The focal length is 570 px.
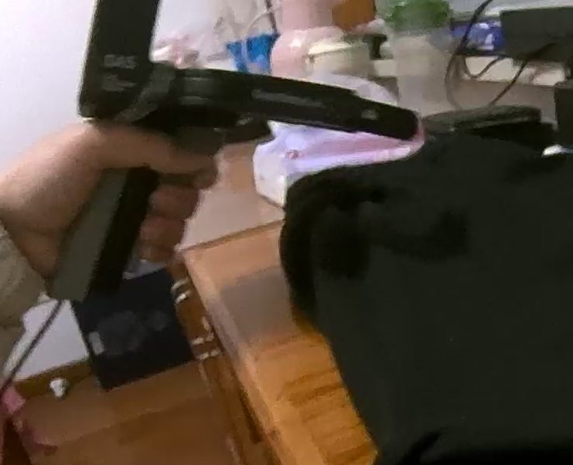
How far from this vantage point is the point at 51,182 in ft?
0.944

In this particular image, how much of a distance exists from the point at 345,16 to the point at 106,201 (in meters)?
0.993

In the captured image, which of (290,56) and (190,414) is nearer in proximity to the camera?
(290,56)

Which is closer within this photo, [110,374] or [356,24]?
[356,24]

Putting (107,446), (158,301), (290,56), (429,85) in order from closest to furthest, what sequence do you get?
(429,85) → (290,56) → (107,446) → (158,301)

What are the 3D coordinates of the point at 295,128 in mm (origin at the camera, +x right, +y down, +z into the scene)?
(7, -104, 572)

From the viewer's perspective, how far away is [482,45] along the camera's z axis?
0.703m

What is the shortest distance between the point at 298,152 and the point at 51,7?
4.905ft

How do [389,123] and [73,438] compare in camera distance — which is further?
[73,438]

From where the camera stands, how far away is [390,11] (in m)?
0.693

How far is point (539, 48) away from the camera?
0.545m

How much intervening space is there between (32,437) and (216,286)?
44.92 inches

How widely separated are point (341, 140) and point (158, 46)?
1.379 meters

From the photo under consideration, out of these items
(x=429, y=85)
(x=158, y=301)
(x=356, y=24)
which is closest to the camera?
(x=429, y=85)

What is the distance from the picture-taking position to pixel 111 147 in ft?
0.951

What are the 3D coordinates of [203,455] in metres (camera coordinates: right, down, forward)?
(-0.232, 0.576, 1.440)

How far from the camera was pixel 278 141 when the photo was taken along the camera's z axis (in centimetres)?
56.9

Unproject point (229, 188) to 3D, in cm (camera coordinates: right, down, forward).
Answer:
(-7.1, -5.6, 72.0)

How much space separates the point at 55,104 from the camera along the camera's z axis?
1747 millimetres

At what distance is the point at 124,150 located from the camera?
292 mm

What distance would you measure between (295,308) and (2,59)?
1.726 metres

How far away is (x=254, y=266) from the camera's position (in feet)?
1.474

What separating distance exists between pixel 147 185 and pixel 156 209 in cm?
1.6
